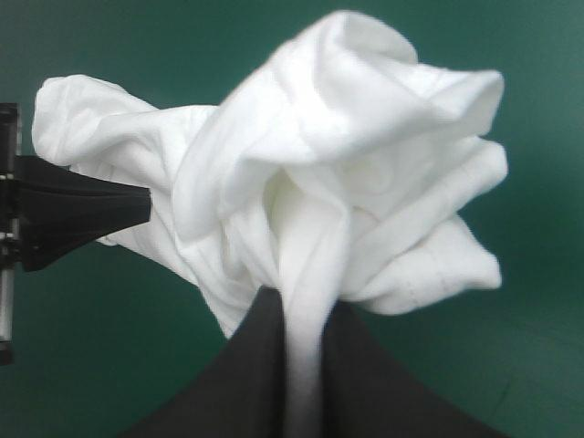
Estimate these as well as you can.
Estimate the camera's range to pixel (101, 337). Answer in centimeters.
42.9 cm
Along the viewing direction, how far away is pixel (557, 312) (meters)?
0.203 m
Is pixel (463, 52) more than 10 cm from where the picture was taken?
yes
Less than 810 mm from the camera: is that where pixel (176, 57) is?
yes
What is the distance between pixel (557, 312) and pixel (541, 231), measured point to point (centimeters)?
3.7 cm
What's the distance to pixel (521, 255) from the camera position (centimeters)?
21.2 cm
